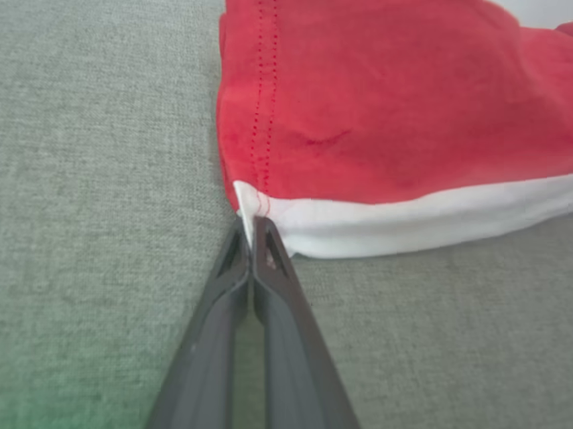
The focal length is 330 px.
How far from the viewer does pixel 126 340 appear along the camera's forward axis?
0.076m

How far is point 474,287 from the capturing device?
0.126 metres

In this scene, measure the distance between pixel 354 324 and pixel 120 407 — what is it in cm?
6.8

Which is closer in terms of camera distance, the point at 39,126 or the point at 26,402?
the point at 26,402

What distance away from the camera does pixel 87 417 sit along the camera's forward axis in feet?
0.218

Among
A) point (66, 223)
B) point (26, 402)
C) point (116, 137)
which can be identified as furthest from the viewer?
point (116, 137)

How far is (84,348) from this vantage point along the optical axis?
7.2 cm

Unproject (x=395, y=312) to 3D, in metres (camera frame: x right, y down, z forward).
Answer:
(0.035, 0.032, 0.108)

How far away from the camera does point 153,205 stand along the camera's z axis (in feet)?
0.317

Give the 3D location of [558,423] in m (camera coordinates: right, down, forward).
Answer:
(0.091, 0.070, 0.112)

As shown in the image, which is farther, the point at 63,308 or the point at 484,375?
the point at 484,375

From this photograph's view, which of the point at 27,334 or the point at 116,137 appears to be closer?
the point at 27,334

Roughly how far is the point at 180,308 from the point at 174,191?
0.124ft

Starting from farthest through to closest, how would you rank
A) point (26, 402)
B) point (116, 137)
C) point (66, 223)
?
point (116, 137) → point (66, 223) → point (26, 402)

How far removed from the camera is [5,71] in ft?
0.338

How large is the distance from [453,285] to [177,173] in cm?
10.6

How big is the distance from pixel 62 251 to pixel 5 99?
0.206ft

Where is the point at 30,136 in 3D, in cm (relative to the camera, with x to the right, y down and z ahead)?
(-8.2, -2.5, 9.3)

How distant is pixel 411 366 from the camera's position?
0.334 feet

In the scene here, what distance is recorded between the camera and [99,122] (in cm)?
10.5

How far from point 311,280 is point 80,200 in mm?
74

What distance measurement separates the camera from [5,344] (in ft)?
0.218

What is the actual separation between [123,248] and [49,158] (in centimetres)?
3.9
